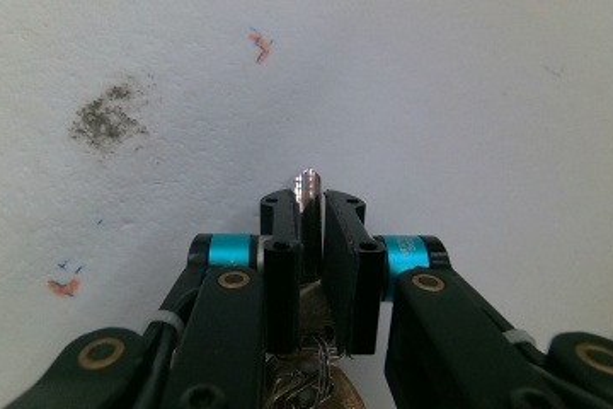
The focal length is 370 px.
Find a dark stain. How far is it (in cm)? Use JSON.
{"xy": [104, 125], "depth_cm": 11.9}
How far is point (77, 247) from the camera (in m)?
0.11
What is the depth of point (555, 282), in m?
0.12
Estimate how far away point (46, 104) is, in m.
0.12
